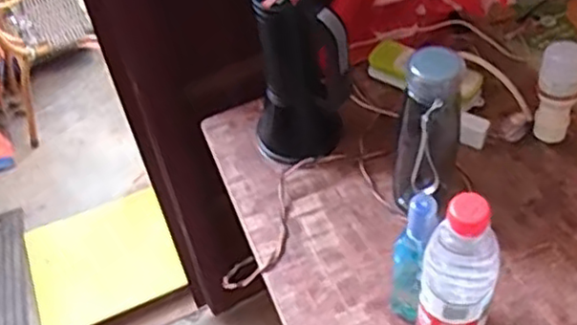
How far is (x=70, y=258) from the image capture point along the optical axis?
1.730 m

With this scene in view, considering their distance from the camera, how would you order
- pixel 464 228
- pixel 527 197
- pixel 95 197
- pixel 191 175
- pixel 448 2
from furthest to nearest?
pixel 95 197 → pixel 191 175 → pixel 448 2 → pixel 527 197 → pixel 464 228

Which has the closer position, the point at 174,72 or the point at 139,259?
the point at 174,72

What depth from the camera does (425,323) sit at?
649 millimetres

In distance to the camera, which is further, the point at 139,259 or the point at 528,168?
the point at 139,259

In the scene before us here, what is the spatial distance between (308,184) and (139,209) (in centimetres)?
100.7

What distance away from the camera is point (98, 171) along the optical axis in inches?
68.22

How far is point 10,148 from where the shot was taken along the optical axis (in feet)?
5.884

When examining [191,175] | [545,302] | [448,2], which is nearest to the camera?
[545,302]

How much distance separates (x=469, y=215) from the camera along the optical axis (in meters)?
0.512

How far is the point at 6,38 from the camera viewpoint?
1723 millimetres

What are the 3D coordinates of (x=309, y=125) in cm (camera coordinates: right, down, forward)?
(2.7, -4.6, 84.8)

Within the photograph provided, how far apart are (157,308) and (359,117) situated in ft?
2.586

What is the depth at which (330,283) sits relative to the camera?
0.736 m

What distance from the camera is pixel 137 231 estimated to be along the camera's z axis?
1754 mm

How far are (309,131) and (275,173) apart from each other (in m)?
0.072

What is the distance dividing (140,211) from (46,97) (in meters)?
0.550

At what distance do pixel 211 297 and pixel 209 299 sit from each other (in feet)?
0.040

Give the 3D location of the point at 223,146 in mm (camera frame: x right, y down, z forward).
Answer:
(-82, -20, 862)

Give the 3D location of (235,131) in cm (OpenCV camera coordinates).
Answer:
(-6.8, -4.0, 87.2)

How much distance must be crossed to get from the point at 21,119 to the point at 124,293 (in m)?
0.550

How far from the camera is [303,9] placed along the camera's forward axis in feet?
2.289

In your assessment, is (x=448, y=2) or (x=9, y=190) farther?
(x=9, y=190)
